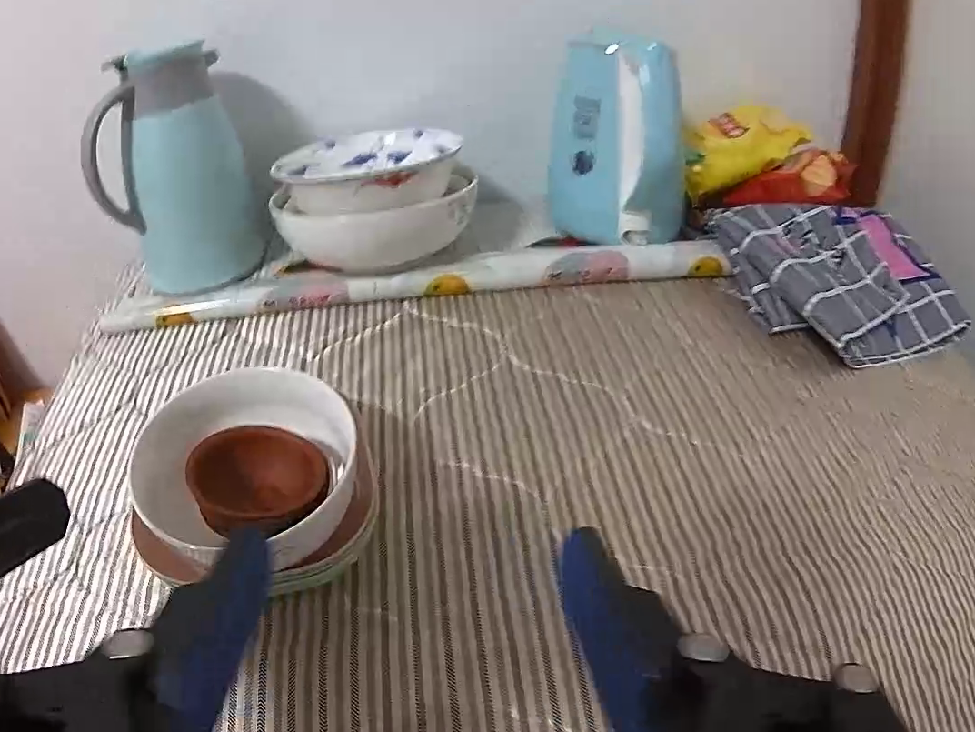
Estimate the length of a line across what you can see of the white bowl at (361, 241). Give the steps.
Physical span ~ 16.4 cm
Edges: (284, 238), (472, 210)
Span in pixels = sqrt((472 - 284)**2 + (238 - 210)**2) = 190 px
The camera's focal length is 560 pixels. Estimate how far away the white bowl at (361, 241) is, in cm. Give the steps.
Depth = focal length * physical span / span in pixels = 560 * 16.4 / 190 = 48.3 cm
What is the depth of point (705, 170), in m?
0.498
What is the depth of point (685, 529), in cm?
29.2
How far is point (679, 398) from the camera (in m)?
0.366
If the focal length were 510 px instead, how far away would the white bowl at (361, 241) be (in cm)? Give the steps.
Depth = focal length * physical span / span in pixels = 510 * 16.4 / 190 = 44.0 cm
